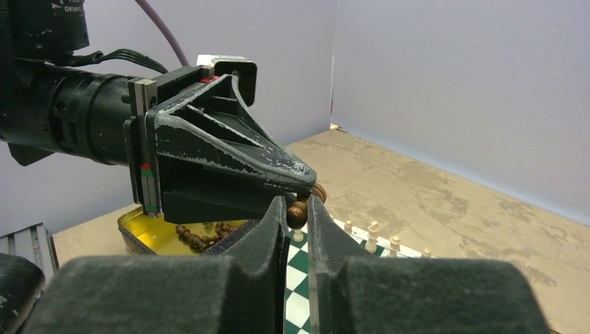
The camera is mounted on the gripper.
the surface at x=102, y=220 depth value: 21.6 in.
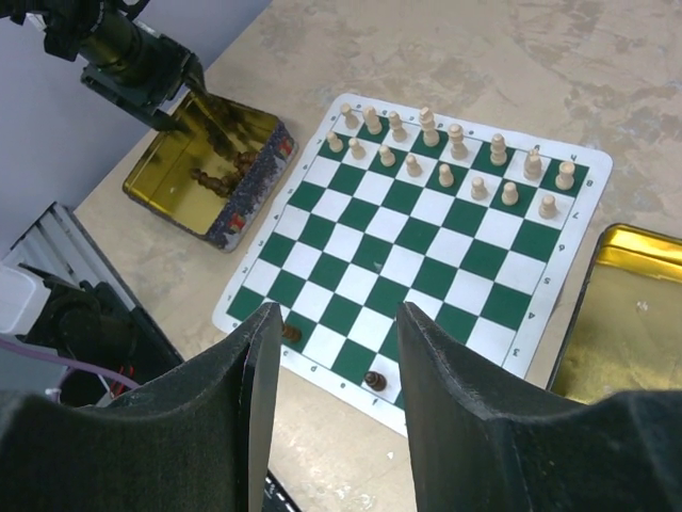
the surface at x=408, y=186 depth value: 20.5 in.
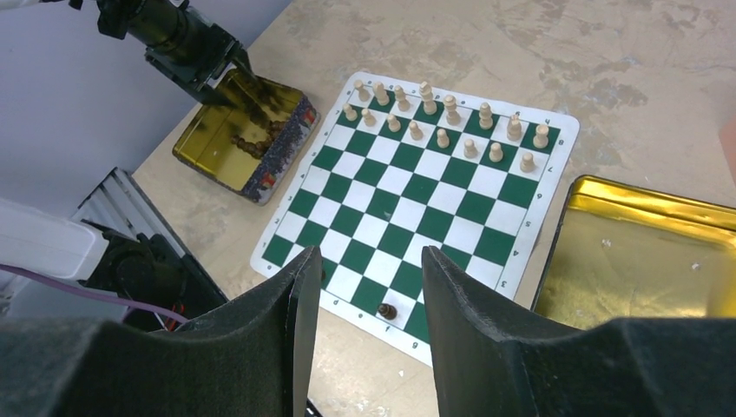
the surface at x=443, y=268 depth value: 4.5 in.
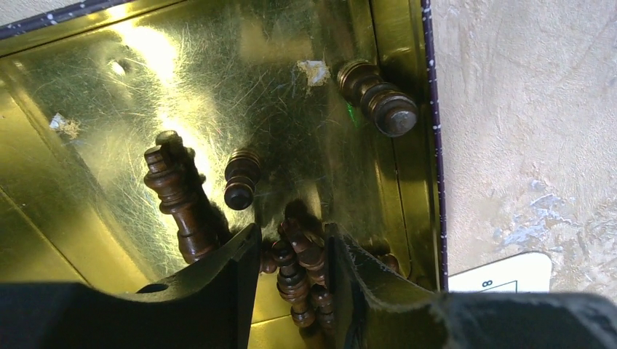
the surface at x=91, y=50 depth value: 4.4 in.
